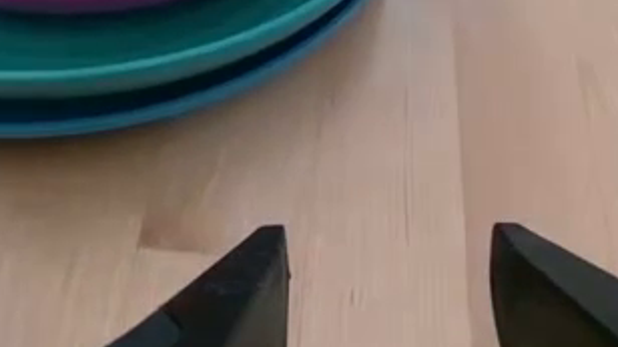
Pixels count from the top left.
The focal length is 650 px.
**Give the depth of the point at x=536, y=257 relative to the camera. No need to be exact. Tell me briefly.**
Its depth is about 4in.

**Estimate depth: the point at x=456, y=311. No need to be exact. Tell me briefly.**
Its depth is about 7in.

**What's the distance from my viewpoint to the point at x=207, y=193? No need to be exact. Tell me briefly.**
Close to 8in.

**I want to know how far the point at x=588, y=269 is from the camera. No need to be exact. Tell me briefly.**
It's roughly 3in from the lens.

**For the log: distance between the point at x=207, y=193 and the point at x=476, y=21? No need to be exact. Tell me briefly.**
That's roughly 5in.

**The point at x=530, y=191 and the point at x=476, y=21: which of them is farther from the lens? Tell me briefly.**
The farther one is the point at x=476, y=21.

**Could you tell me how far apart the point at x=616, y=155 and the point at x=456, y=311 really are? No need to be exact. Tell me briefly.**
approx 3in

